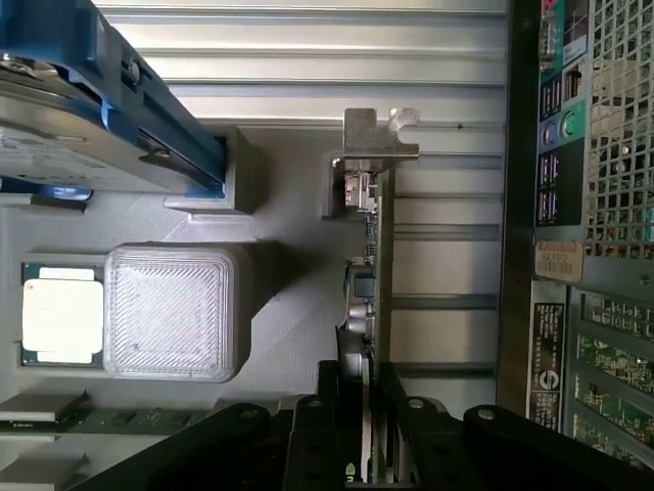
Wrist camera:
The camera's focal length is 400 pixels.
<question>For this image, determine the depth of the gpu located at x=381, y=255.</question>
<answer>13.9 centimetres from the camera.</answer>
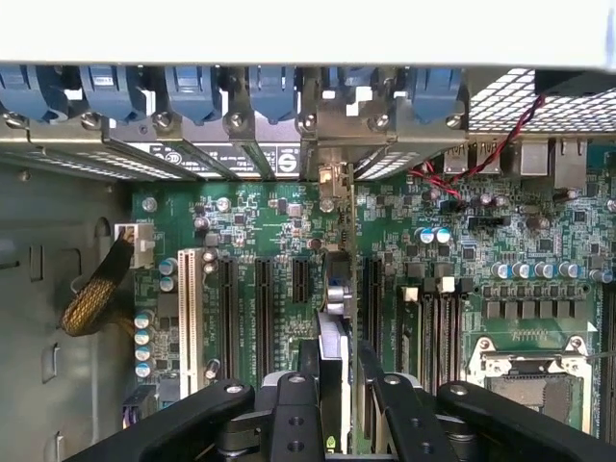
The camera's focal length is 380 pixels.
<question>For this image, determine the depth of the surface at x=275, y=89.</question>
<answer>9.2 centimetres from the camera.</answer>
